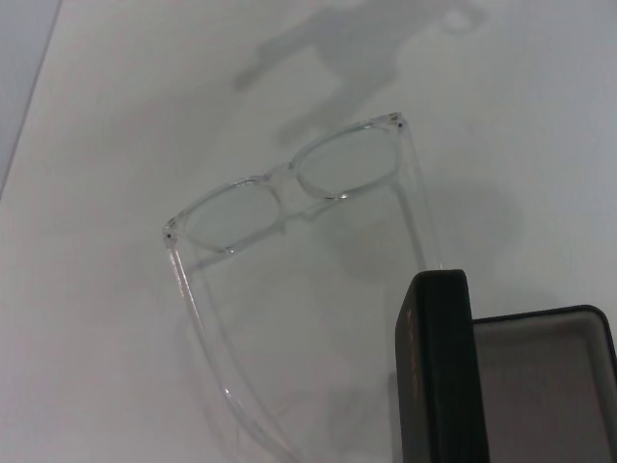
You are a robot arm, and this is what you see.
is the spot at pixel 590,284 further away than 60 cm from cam Nope.
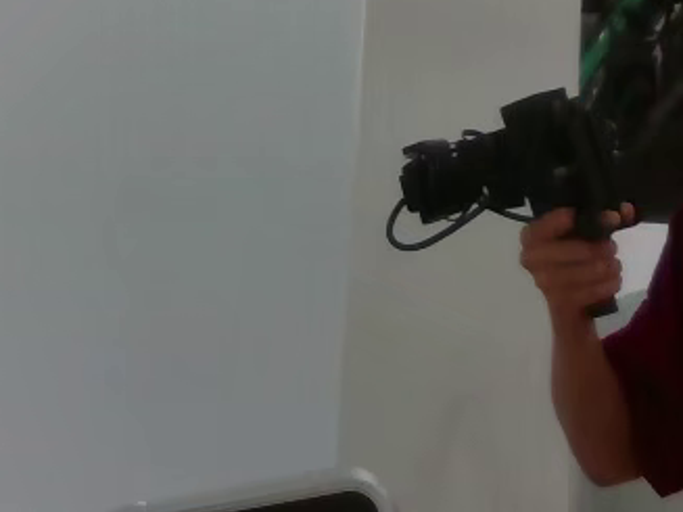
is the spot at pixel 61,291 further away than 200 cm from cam Nope.
